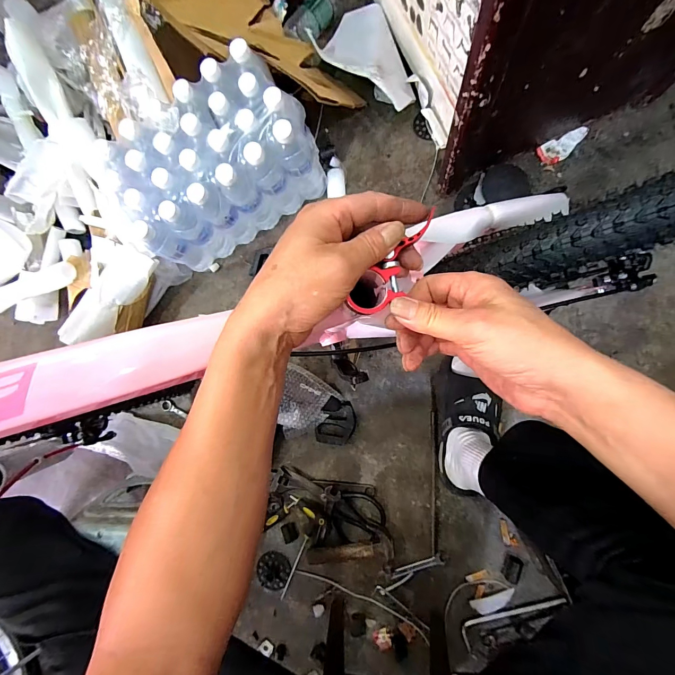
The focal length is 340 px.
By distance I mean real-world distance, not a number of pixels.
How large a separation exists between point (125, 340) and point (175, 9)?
97.3 cm

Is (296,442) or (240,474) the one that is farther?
(296,442)

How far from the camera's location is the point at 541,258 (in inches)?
11.76

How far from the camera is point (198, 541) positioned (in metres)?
0.22

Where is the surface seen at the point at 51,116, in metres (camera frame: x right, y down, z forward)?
(-0.632, -0.489, 0.750)

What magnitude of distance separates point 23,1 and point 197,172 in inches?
35.66

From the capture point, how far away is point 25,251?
803 mm

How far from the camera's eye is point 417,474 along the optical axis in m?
0.69

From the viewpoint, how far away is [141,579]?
0.720 ft

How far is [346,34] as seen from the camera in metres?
0.77

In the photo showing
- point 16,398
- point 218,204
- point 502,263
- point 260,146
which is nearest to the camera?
point 16,398

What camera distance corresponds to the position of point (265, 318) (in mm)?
223

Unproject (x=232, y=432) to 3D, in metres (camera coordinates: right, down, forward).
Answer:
(-0.072, 0.065, 0.232)

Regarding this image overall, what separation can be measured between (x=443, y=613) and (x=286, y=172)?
36.06 inches

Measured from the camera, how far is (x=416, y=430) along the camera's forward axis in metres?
0.71

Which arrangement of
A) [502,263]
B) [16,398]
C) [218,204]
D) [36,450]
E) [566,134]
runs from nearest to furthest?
[16,398] < [502,263] < [36,450] < [218,204] < [566,134]

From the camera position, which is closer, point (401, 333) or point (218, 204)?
point (401, 333)

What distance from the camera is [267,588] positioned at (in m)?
0.72

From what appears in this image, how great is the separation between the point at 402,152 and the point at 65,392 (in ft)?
2.54

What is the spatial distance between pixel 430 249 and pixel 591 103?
592 mm

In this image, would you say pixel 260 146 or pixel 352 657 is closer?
pixel 260 146

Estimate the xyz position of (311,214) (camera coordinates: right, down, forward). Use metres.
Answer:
(-0.018, -0.083, 0.228)

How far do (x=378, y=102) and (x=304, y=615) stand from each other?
44.93 inches
